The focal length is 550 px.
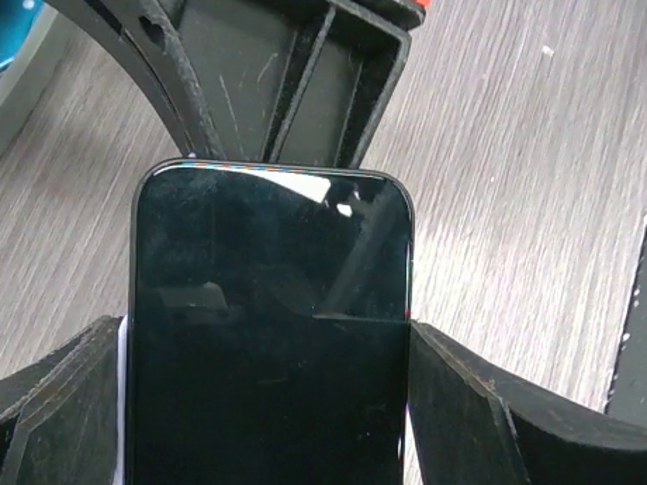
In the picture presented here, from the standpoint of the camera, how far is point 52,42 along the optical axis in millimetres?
310

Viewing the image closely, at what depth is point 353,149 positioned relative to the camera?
151mm

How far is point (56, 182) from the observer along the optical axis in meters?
0.33

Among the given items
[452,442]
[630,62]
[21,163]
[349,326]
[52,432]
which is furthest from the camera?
[630,62]

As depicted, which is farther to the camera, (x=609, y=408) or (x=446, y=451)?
(x=609, y=408)

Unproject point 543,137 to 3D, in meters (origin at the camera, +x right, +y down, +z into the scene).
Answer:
(0.148, -0.071, 0.388)

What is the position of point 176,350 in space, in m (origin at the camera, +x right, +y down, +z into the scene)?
(-0.034, 0.025, 0.126)

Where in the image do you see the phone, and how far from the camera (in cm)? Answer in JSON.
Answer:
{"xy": [269, 346], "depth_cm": 13.1}

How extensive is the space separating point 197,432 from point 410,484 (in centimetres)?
22.1

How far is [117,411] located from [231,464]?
0.098ft

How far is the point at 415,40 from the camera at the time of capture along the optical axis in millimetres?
394

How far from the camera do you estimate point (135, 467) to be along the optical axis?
0.12 meters

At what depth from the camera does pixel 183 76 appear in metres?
0.13

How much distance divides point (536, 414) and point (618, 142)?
366 mm

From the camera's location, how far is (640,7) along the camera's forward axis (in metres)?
0.43

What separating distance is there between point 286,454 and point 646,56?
418 mm

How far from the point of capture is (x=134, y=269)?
4.93 inches

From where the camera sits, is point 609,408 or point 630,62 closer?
point 609,408
